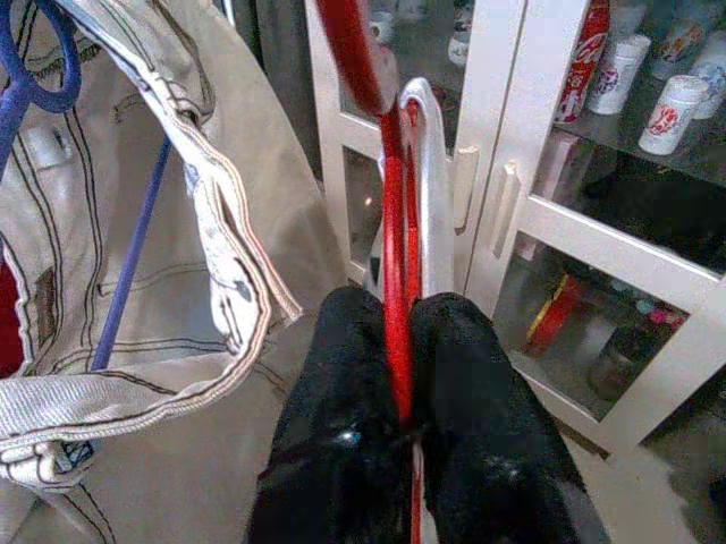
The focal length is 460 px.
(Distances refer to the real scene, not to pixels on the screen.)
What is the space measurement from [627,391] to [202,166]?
781 millimetres

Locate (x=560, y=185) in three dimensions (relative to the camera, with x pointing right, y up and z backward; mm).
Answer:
(279, 115, -645)

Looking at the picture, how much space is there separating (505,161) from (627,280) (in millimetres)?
230

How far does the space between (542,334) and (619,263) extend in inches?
10.61

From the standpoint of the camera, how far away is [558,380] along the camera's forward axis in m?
0.867

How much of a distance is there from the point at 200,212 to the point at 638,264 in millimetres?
596

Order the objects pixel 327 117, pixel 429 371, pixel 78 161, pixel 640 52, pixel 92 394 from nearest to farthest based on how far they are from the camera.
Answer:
pixel 429 371 < pixel 92 394 < pixel 78 161 < pixel 640 52 < pixel 327 117

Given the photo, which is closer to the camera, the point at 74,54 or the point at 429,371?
the point at 429,371

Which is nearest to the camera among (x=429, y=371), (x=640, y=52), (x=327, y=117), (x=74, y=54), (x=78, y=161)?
(x=429, y=371)

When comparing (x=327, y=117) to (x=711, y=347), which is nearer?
(x=711, y=347)

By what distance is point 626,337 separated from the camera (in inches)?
28.54

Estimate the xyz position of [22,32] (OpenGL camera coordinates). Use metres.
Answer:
(-0.148, 0.102, -0.201)

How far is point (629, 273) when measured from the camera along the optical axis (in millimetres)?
613

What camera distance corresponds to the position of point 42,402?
11.8 cm

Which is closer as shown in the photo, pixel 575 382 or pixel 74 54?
pixel 74 54

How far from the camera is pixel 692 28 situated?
0.556m

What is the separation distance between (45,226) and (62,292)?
0.046m

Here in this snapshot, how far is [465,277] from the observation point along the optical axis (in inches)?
33.23

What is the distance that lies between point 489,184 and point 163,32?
0.545 meters

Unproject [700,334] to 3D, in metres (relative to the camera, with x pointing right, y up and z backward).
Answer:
(0.429, -0.086, -0.581)

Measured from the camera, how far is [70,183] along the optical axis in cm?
25.1

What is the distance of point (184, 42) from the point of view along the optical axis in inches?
9.11

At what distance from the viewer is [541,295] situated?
31.60 inches
